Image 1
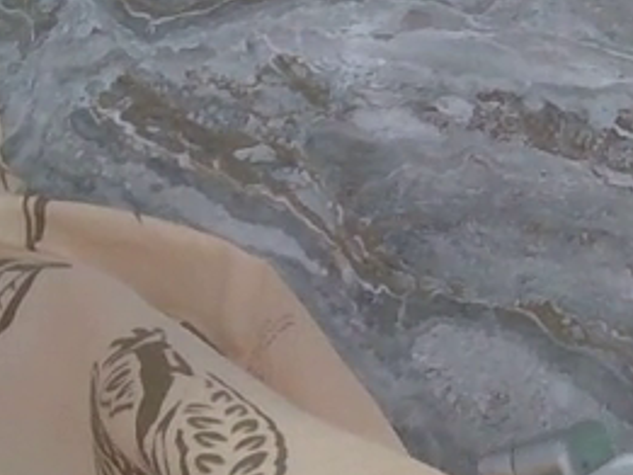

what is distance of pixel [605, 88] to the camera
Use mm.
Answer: 445
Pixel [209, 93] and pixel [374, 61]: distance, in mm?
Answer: 75
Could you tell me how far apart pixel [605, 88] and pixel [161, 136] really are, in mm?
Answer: 207
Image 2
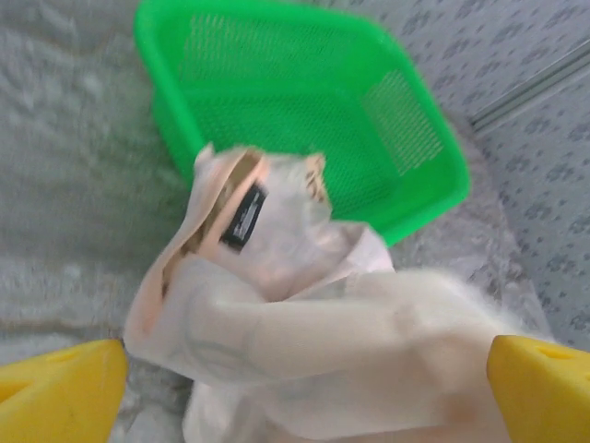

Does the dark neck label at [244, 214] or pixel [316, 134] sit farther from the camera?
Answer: pixel [316, 134]
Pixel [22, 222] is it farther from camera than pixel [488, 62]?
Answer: nope
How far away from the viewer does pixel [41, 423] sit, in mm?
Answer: 66
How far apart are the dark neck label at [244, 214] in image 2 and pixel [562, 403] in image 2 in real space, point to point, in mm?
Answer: 191
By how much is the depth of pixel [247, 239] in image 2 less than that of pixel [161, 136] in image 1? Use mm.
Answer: 160
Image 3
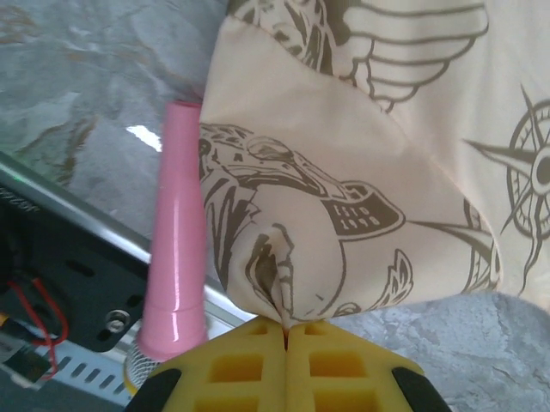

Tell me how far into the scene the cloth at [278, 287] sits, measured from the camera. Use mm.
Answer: 85
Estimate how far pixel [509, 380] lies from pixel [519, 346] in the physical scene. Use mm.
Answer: 42
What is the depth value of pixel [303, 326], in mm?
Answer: 81
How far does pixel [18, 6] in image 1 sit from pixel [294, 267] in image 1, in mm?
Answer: 154
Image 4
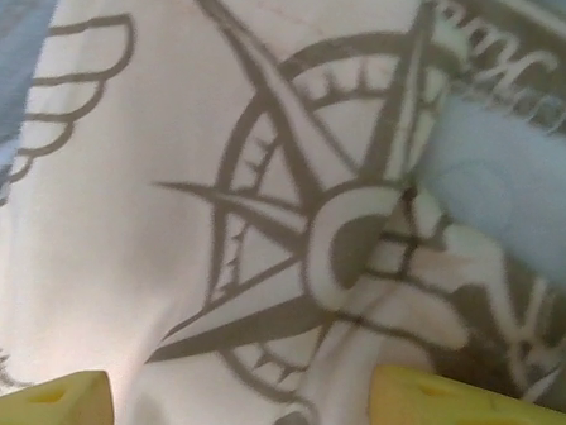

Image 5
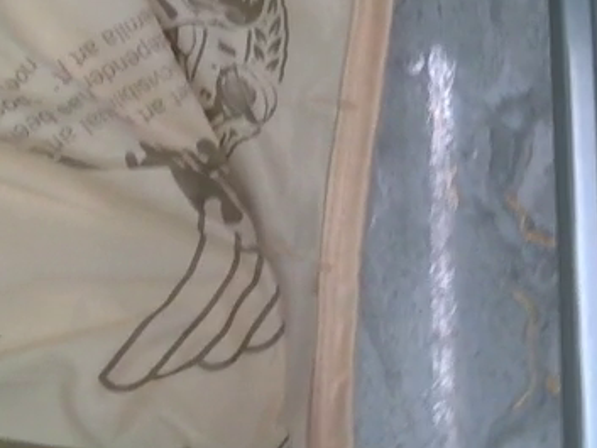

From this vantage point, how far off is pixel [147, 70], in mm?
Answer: 178
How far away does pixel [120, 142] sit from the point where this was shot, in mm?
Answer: 171
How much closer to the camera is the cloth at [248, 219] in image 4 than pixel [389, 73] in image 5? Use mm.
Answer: 108
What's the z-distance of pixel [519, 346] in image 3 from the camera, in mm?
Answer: 260
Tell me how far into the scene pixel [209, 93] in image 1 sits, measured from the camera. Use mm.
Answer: 405
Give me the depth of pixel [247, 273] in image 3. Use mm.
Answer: 89
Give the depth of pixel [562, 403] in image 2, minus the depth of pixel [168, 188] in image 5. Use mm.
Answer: -103
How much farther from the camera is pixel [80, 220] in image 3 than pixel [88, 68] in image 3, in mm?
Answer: 32
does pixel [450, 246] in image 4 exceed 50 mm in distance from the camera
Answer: yep
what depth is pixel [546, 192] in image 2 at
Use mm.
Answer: 744
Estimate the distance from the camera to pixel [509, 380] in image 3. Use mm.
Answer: 279
